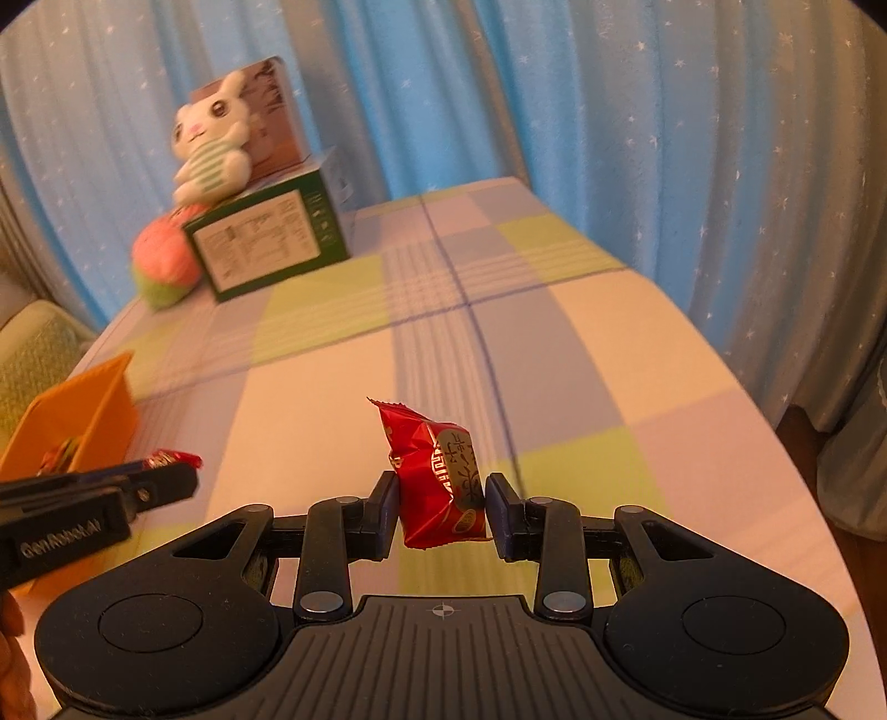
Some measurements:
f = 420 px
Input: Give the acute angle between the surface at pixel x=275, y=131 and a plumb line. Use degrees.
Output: 0
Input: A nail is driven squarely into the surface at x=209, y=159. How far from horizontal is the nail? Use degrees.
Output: 25
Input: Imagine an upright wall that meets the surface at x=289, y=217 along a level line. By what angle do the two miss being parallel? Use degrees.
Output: 3
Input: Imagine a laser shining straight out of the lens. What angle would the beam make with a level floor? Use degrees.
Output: 39
